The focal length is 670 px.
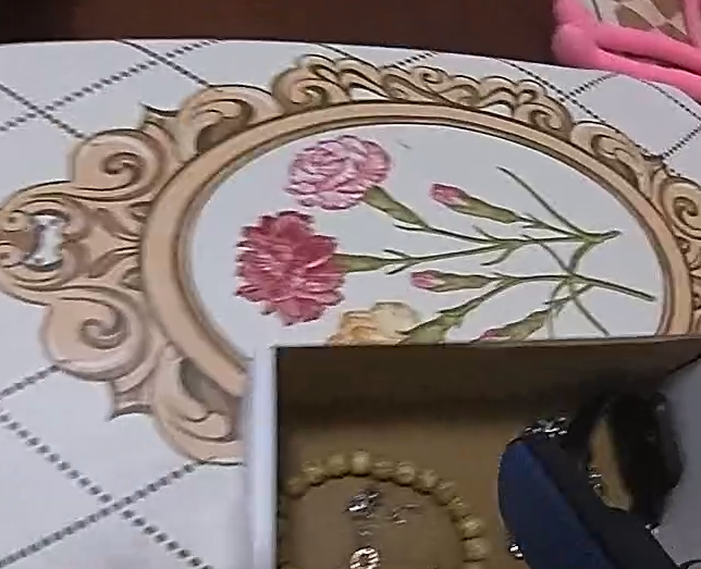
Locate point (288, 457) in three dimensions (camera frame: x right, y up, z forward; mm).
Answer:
(-20, -61, 232)

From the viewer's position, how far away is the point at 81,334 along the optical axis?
9.29 inches

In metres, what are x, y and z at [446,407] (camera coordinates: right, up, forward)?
(0.037, -0.046, 0.246)

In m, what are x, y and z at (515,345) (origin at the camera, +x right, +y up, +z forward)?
(0.049, -0.018, 0.195)

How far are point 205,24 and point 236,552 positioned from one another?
0.825 m

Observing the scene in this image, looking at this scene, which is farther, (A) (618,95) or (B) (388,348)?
(A) (618,95)

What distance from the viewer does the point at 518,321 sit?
0.912ft

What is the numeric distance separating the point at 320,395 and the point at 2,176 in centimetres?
16.3

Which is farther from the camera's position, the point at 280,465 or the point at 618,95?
the point at 618,95

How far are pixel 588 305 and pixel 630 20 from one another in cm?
60.0

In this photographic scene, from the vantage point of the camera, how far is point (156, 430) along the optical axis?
0.229 m

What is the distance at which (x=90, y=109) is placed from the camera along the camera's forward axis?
0.906 feet

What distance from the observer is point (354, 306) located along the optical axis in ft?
0.869

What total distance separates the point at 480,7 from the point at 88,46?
0.869m

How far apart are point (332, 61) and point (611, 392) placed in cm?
19.8

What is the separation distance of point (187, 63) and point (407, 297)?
0.149 metres

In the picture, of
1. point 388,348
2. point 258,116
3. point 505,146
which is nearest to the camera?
point 388,348

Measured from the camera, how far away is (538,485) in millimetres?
104

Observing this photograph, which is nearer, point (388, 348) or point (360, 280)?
point (388, 348)

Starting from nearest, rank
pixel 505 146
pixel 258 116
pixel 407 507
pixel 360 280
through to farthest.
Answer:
pixel 407 507 < pixel 360 280 < pixel 258 116 < pixel 505 146

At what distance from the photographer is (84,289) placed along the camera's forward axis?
24.3 centimetres

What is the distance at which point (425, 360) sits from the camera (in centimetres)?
19.9

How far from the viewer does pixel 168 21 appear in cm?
87.3
